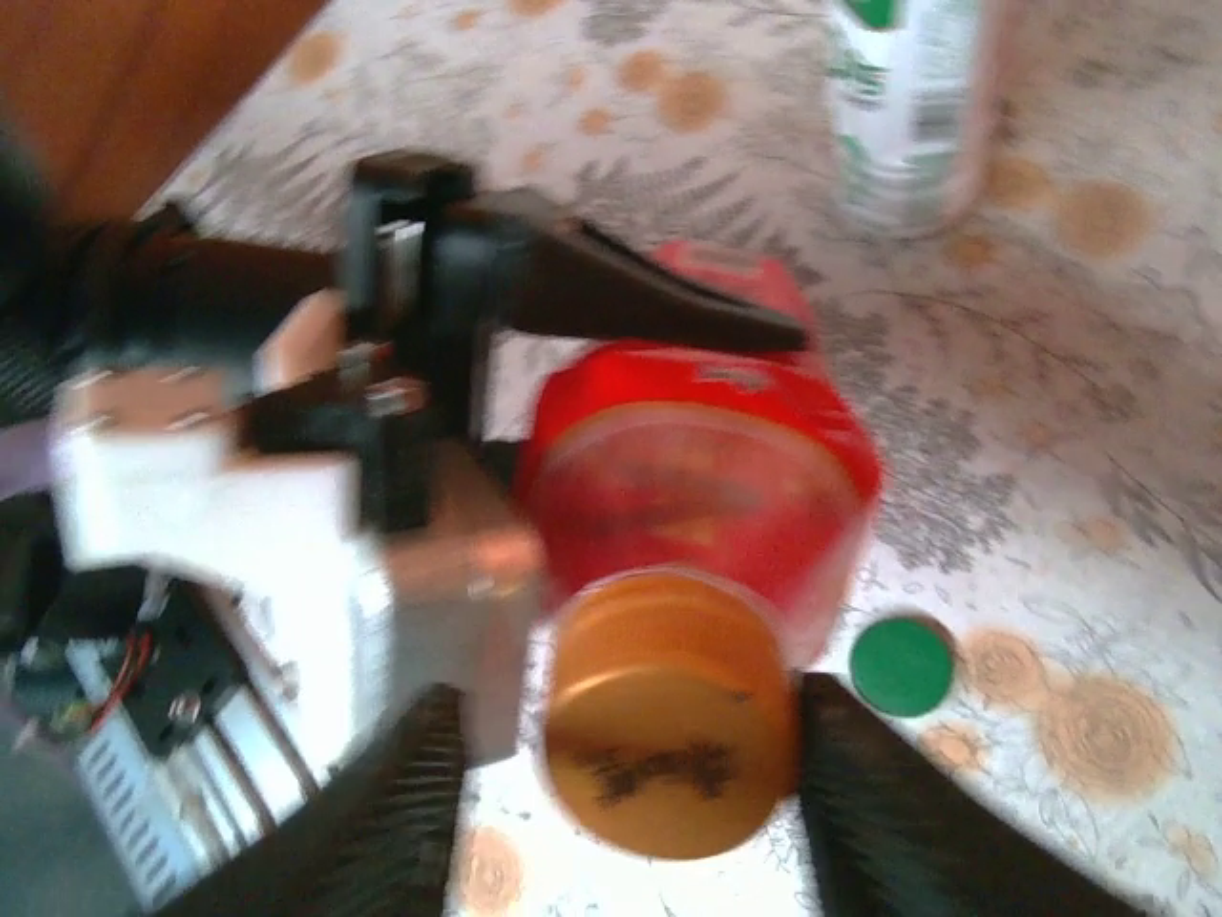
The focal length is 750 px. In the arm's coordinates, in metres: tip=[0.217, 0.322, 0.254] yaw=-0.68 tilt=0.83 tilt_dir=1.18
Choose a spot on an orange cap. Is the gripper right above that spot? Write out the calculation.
Orange cap: pixel (669, 719)
Going straight down, the gripper lands at: (629, 714)
Error right in the picture ≈ 0.008 m
Error up in the picture ≈ -0.001 m
Picture right, in the arm's axes = (cos(yaw), sin(yaw)) = (cos(-0.68), sin(-0.68)) = (0.778, -0.629)
Picture up, in the arm's axes = (-sin(yaw), cos(yaw)) = (0.629, 0.778)
Move = error right × picture right + error up × picture up = 0.008 × (0.778, -0.629) + (-0.001) × (0.629, 0.778) = (0.006, -0.006) m
Target = tip + move = (0.217, 0.322) + (0.006, -0.006) = (0.223, 0.316) m
Length of the move = √(0.006² + (-0.006)²) = 0.008 m
Lined up (within 0.02 m)? 0.008 < 0.02, so yes
